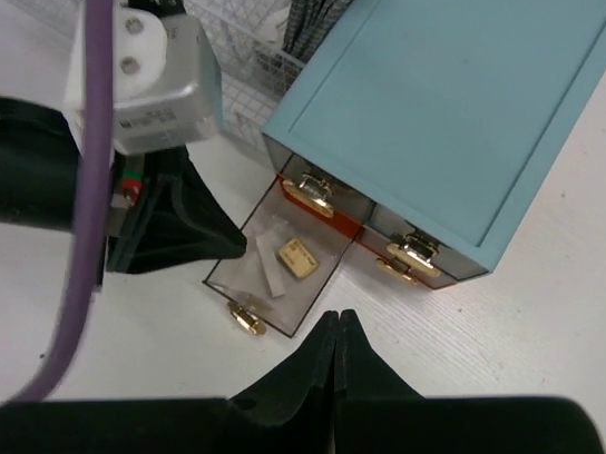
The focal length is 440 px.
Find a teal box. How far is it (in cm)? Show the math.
Position in the image: (466, 94)
Endpoints: (340, 20), (563, 144)
Apparent span = sqrt((563 - 340)^2 + (144 - 20)^2) = 255 px
Physical span ≈ 16.0 cm
Distance = focal length * physical span / apparent span = 440 * 16.0 / 255 = 27.6 cm
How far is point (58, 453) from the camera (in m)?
0.031
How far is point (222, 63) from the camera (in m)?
0.423
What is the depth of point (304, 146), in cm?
26.2
